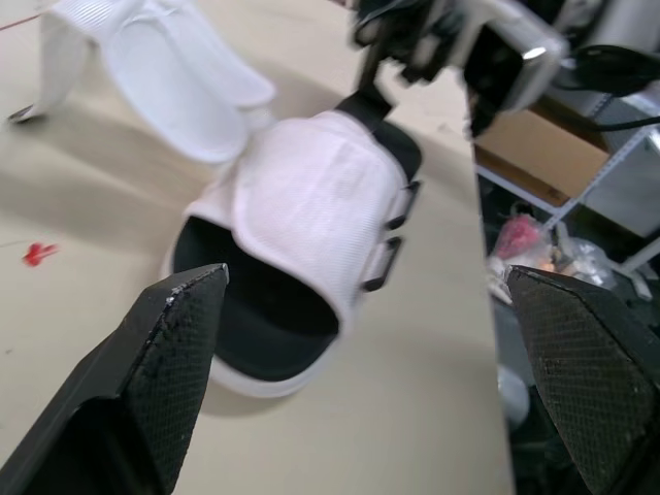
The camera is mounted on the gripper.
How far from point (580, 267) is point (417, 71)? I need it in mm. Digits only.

1446

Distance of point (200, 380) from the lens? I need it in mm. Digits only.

82

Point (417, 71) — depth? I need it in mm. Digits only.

275

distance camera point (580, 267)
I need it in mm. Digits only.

1441

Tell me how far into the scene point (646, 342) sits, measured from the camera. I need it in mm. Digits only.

63

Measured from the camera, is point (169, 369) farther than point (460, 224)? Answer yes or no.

no

